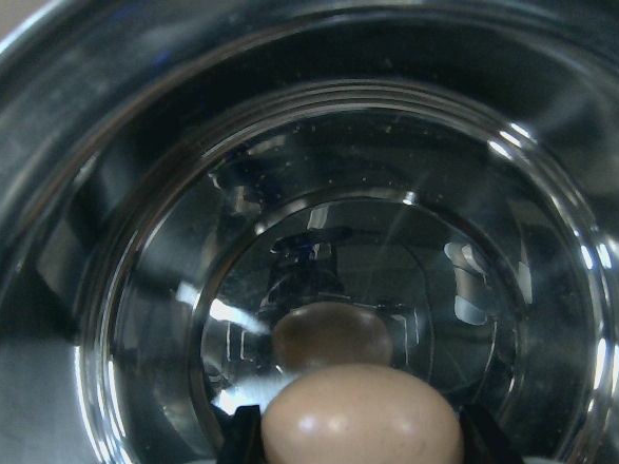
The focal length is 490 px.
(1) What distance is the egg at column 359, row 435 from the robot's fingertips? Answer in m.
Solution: Around 0.040 m
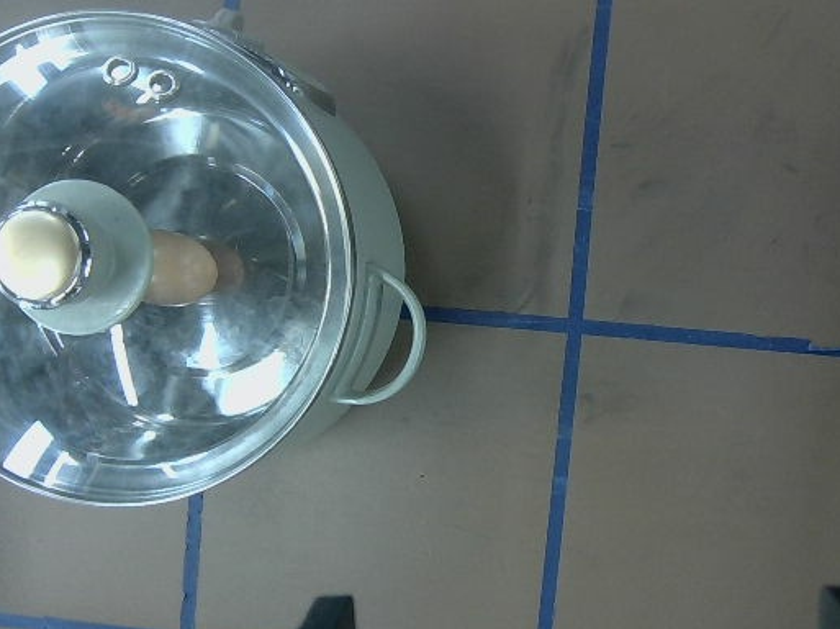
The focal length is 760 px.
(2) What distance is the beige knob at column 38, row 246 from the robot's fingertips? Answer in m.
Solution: Around 0.271 m
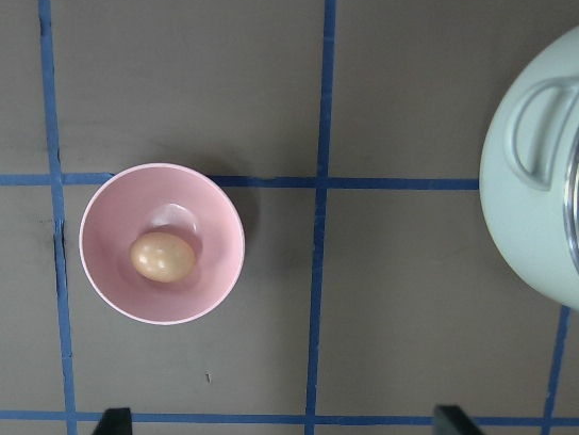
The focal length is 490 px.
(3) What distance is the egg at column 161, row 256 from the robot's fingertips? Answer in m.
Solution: Around 0.277 m
